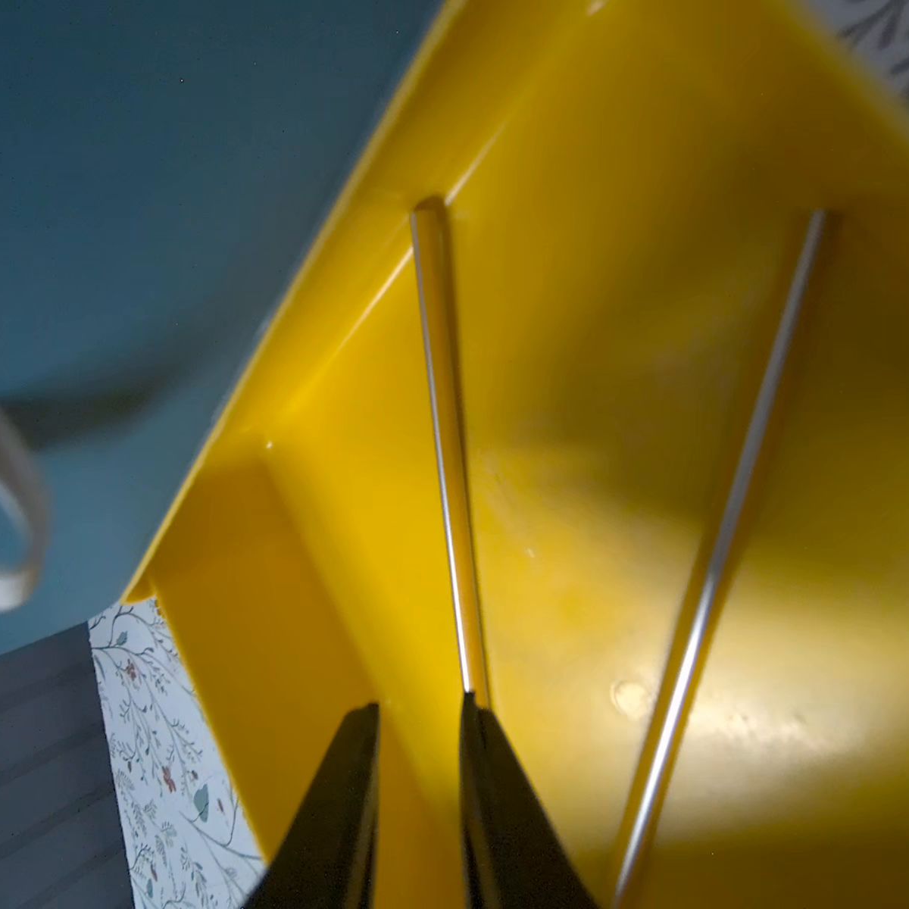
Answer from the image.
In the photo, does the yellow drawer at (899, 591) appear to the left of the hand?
No
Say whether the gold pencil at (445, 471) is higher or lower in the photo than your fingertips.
Higher
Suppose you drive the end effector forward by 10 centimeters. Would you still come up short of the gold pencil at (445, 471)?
No
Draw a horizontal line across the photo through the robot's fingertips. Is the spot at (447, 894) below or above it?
Below
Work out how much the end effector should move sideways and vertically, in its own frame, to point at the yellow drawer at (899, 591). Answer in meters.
0.087 meters to the right, 0.024 meters up
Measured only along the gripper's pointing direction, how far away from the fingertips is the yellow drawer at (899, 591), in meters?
0.010 meters
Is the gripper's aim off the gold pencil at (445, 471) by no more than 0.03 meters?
Yes
